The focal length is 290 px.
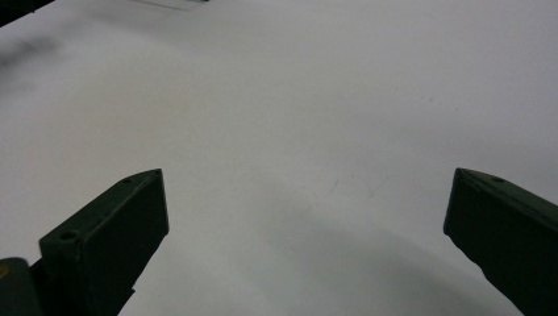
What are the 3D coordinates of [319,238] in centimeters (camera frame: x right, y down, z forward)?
(1.9, 3.8, 13.3)

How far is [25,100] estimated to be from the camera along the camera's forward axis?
288 mm

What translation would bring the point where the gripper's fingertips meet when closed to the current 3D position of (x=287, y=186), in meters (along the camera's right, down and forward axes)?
(-0.004, 0.009, 0.043)

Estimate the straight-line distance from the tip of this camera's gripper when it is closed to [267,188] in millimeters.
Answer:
48

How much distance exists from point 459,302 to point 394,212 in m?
0.042

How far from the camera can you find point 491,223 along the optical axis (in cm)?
7.3

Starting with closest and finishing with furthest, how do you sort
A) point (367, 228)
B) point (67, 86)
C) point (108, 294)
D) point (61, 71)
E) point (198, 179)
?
1. point (108, 294)
2. point (367, 228)
3. point (198, 179)
4. point (67, 86)
5. point (61, 71)

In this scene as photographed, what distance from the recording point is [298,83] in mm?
208

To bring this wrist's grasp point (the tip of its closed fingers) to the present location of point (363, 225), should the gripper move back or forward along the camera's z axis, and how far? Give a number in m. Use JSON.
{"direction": "forward", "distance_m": 0.020}

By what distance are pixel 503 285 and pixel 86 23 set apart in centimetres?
50.5

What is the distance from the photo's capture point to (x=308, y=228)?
0.452 feet

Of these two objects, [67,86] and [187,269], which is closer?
[187,269]

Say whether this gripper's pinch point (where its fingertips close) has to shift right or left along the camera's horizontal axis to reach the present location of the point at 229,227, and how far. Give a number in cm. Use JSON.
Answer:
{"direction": "left", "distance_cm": 3.4}

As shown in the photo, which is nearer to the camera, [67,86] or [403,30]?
[403,30]

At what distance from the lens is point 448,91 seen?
172mm

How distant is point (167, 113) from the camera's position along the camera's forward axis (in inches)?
8.67

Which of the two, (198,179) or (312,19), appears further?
(312,19)

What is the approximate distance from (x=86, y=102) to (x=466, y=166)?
11.79 inches

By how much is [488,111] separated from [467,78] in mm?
30

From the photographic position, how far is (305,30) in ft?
0.825

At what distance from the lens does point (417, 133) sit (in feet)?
0.519

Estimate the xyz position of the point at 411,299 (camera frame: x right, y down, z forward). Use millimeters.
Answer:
(52, 55, 110)

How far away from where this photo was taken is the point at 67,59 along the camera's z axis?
329mm

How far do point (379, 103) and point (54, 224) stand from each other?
0.215 metres

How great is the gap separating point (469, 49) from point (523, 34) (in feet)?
0.113

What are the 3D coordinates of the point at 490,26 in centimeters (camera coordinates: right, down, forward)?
(14.9, -9.2, 20.0)

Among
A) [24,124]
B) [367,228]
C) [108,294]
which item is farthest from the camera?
[24,124]
